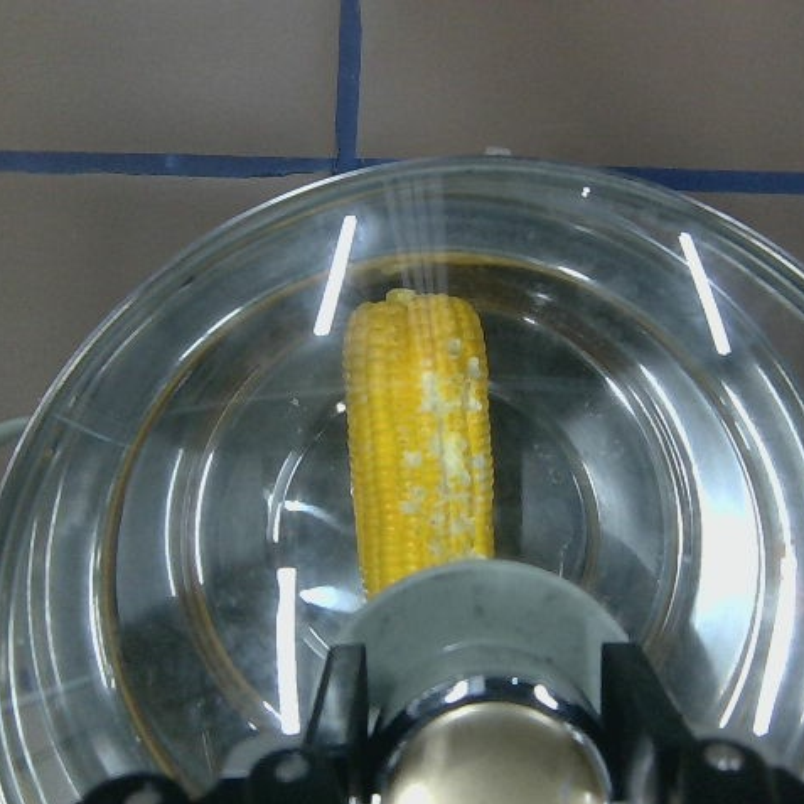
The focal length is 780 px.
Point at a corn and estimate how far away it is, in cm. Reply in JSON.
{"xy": [415, 366], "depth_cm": 26.1}
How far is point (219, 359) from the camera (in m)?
0.234
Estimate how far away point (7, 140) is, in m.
0.351
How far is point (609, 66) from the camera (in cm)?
35.2
